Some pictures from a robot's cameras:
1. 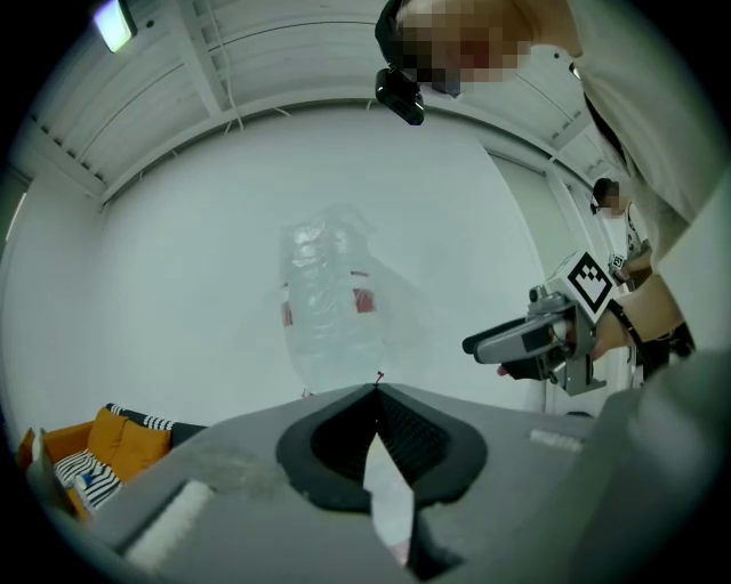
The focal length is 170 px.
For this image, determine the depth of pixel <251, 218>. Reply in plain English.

The distance from the camera to pixel <251, 218> is 73.6 cm.

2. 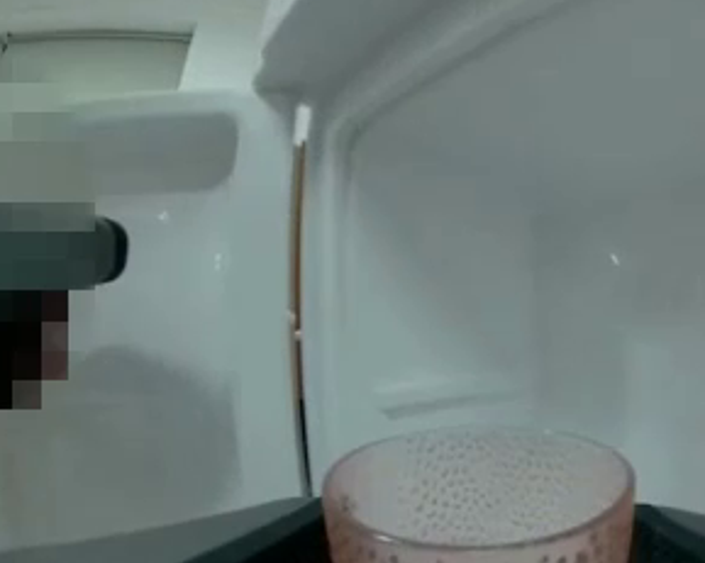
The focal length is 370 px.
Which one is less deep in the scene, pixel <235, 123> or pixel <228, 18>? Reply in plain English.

Pixel <235, 123> and pixel <228, 18> differ in depth, and the closer of them is pixel <235, 123>.

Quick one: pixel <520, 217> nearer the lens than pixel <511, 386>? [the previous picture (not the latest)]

no

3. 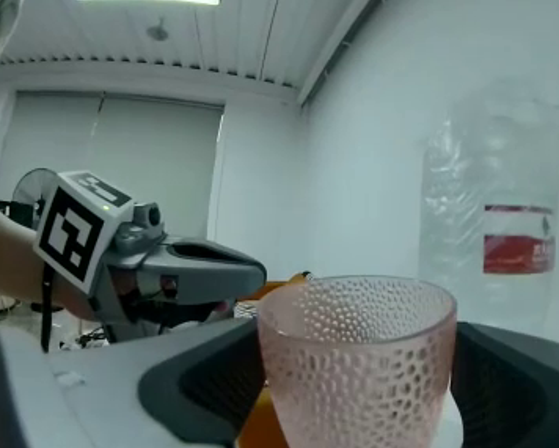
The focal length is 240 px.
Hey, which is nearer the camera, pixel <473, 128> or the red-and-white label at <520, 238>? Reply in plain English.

Between pixel <473, 128> and the red-and-white label at <520, 238>, the one that comes first in depth is the red-and-white label at <520, 238>.

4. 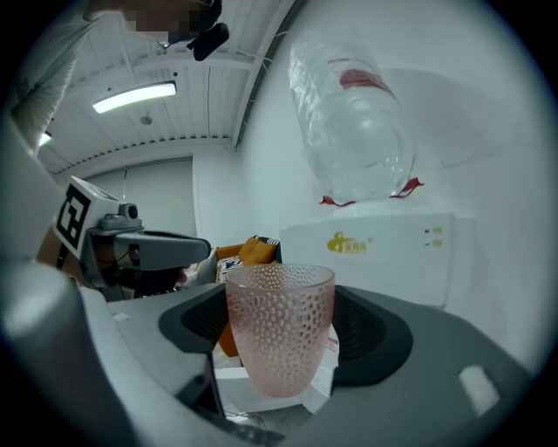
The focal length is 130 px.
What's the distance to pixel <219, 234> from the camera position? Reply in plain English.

Looking through the camera, pixel <219, 234> is about 251.0 cm away.

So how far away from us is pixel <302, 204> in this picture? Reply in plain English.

As far as I can tell, pixel <302, 204> is 91.9 cm from the camera.

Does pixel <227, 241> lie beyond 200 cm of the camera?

yes

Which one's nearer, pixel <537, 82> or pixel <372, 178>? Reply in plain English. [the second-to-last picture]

Out of pixel <537, 82> and pixel <372, 178>, closest to the camera is pixel <537, 82>.

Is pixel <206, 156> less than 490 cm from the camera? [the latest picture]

yes

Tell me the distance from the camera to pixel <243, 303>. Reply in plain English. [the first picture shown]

Pixel <243, 303> has a depth from the camera of 67.5 cm.

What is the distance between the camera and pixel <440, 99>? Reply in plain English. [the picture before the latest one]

The range from the camera to pixel <440, 99> is 71.8 cm.

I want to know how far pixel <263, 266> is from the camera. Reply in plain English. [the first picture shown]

Pixel <263, 266> is at a depth of 70.9 cm.

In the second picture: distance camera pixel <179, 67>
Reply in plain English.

The camera is separated from pixel <179, 67> by 297.9 cm.

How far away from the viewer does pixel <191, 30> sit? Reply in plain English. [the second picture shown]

The distance from the camera to pixel <191, 30> is 292.4 cm.

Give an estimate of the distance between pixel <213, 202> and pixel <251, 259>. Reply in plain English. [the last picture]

A straight line from pixel <213, 202> to pixel <251, 259> would be 181.2 cm long.

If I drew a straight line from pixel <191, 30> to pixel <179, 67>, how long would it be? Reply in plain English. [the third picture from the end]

distance from pixel <191, 30> to pixel <179, 67> is roughly 32.2 cm

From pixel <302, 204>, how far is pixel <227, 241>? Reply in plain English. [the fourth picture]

Measured in 3D, the distance from pixel <302, 204> to pixel <227, 241> is 212.9 cm.

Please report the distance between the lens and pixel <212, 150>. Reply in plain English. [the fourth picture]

The z-distance from the camera to pixel <212, 150> is 259.0 cm.

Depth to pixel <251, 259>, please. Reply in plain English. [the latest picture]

Along the camera's viewing axis, pixel <251, 259> is 130.7 cm out.

